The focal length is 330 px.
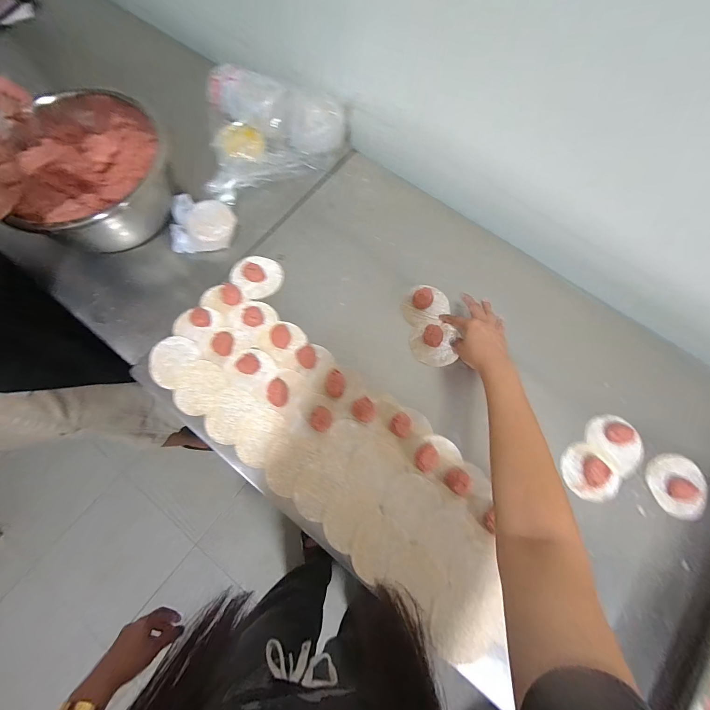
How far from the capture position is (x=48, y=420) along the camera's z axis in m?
0.595

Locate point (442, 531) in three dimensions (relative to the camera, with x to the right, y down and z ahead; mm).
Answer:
(125, 251, 469)

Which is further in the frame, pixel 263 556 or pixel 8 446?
pixel 263 556

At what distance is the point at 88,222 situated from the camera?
1.673ft

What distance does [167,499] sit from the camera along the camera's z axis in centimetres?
124.4

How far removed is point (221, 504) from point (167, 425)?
48.9cm

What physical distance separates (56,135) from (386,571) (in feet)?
3.029

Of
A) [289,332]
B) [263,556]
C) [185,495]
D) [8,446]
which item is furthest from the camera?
[185,495]

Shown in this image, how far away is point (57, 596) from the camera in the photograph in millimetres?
1201

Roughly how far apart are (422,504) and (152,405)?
0.675 m

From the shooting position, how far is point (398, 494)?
1.586 ft

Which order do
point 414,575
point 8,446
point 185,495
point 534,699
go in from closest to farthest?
point 534,699
point 414,575
point 8,446
point 185,495

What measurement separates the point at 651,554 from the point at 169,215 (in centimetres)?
94.6

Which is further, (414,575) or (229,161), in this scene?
(229,161)

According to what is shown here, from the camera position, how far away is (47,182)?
53.7cm

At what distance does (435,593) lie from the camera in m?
0.447

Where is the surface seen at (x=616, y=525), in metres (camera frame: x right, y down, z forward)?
(0.379, 0.247, 0.476)

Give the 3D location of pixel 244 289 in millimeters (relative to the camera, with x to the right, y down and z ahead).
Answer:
(-196, -116, 582)

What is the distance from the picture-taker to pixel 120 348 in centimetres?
55.3

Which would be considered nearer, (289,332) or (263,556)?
(289,332)

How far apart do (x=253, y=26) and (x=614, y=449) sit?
1391 mm

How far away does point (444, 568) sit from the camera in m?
0.454

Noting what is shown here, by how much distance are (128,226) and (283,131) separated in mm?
336
